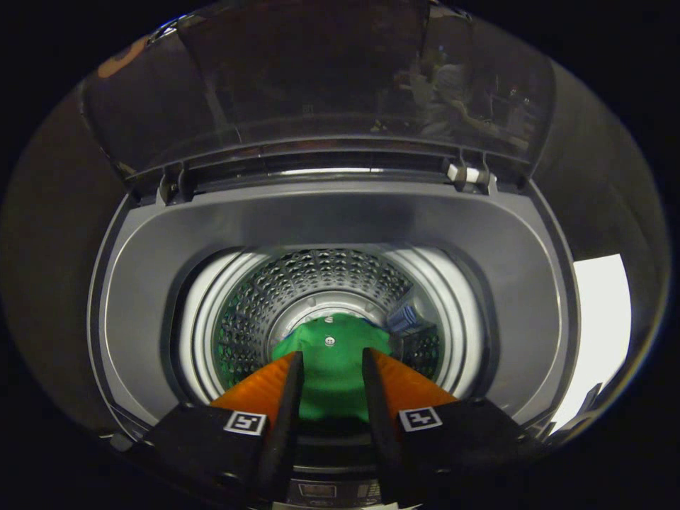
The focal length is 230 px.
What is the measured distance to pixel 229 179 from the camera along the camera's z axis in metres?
0.167

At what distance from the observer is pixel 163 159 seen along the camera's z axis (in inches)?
5.39

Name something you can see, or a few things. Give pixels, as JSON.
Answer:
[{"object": "green garment", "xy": [332, 386]}, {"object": "open top-load washing machine", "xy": [332, 219]}, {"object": "dark see-through lid", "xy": [325, 85]}]

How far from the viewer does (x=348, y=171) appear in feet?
0.563

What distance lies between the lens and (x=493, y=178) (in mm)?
140

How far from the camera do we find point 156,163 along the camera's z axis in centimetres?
13.9
